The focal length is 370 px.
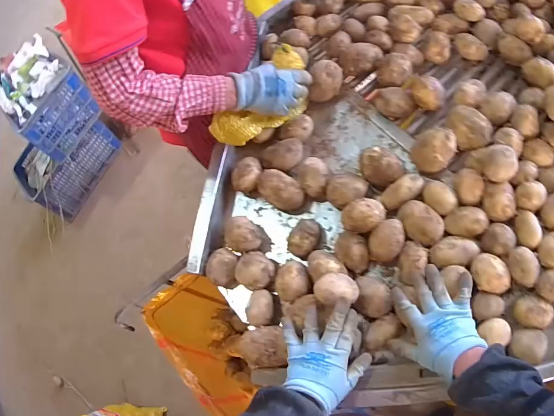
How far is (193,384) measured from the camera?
2.067 ft

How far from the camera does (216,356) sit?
3.137ft

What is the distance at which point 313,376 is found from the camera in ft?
1.44

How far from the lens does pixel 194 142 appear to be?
761mm

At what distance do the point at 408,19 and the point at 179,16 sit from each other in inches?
17.38

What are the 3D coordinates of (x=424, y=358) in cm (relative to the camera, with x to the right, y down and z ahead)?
(19.0, 20.8, 43.3)

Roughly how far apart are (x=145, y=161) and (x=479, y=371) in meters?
1.67

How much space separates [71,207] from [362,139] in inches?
64.00

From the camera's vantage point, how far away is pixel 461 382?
36.9 centimetres

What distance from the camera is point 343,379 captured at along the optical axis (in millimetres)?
442

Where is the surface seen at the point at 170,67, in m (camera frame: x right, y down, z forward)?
(-0.184, -0.227, 0.559)

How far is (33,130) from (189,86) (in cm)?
119.0

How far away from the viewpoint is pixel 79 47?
15.49 inches

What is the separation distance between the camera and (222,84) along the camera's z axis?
562mm

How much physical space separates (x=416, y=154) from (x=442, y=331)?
29.2 centimetres

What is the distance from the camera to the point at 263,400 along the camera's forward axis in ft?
1.38

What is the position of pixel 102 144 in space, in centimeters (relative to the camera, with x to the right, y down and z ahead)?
(-90.2, -30.1, 170.1)
